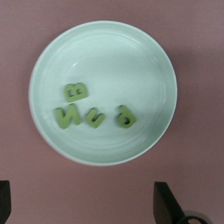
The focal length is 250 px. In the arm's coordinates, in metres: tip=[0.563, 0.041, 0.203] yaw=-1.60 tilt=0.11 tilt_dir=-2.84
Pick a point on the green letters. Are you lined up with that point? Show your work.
Green letters: at (94, 111)
Where the gripper would land: (85, 120)
Offset right in the picture ≈ 0.014 m
Offset up in the picture ≈ 0.013 m
Picture right, in the arm's axes = (cos(yaw), sin(yaw)) = (cos(-1.60), sin(-1.60)) = (-0.029, -1.000)
Picture up, in the arm's axes = (-sin(yaw), cos(yaw)) = (1.000, -0.029)
Move = offset right × picture right + offset up × picture up = 0.014 × (-0.029, -1.000) + 0.013 × (1.000, -0.029) = (0.013, -0.014) m
Target = tip + move = (0.563, 0.041) + (0.013, -0.014) = (0.576, 0.027) m
Length of the move = √(0.013² + (-0.014)²) = 0.019 m
Lined up (within 0.02 m)? 0.019 < 0.02, so yes
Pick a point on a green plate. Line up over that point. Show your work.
Green plate: at (145, 56)
Where the gripper would land: (85, 120)
Offset right in the picture ≈ 0.087 m
Offset up in the picture ≈ 0.090 m
Picture right, in the arm's axes = (cos(yaw), sin(yaw)) = (cos(-1.60), sin(-1.60)) = (-0.029, -1.000)
Picture up, in the arm's axes = (-sin(yaw), cos(yaw)) = (1.000, -0.029)
Move = offset right × picture right + offset up × picture up = 0.087 × (-0.029, -1.000) + 0.090 × (1.000, -0.029) = (0.087, -0.090) m
Target = tip + move = (0.563, 0.041) + (0.087, -0.090) = (0.650, -0.049) m
Length of the move = √(0.087² + (-0.090)²) = 0.125 m
Already lined up (within 0.02 m)? 0.125 ≥ 0.02, so no
